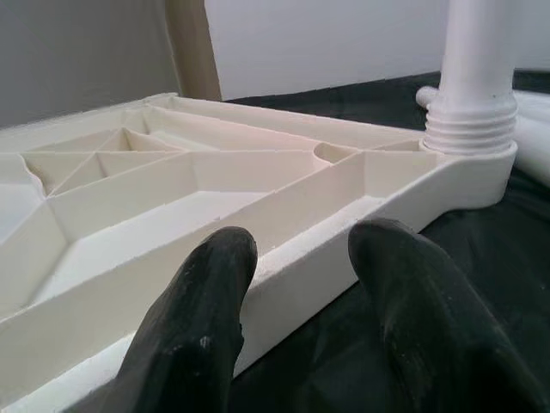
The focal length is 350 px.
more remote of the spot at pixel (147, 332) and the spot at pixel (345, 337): spot at pixel (345, 337)
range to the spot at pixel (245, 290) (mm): 89
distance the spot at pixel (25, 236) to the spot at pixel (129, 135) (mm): 197
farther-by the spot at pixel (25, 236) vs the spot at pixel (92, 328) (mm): 54
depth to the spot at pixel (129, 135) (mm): 356
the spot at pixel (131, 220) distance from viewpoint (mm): 244
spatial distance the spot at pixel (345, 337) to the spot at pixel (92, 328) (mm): 96
